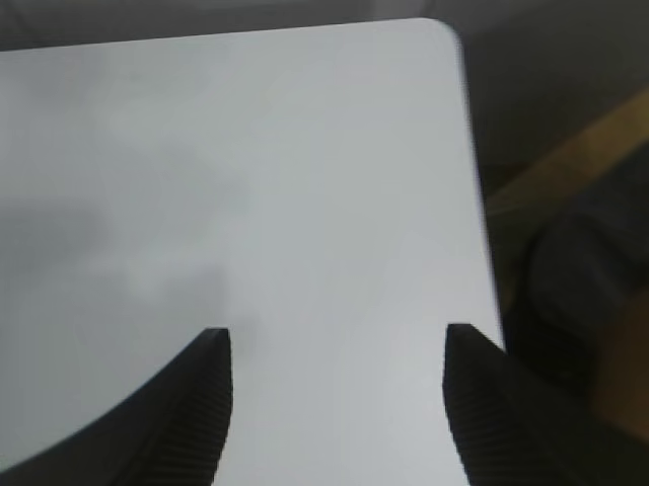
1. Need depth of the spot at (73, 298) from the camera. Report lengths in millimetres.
about 320 mm
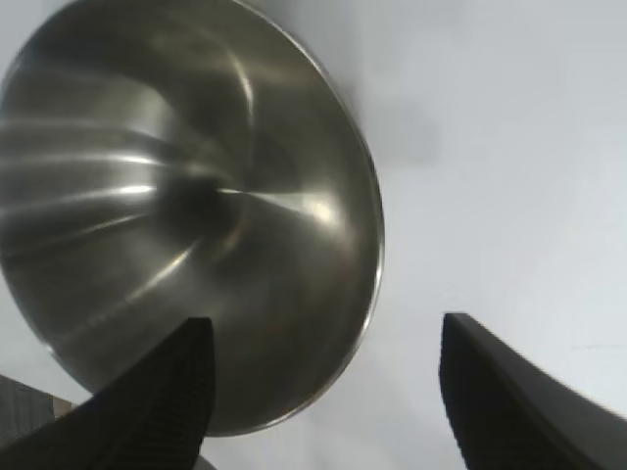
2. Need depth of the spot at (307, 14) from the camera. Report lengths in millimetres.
about 252 mm
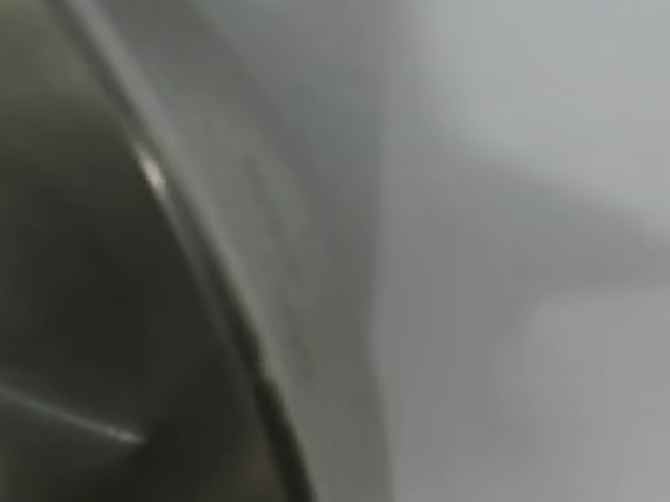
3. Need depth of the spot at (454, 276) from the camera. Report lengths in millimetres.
about 155 mm
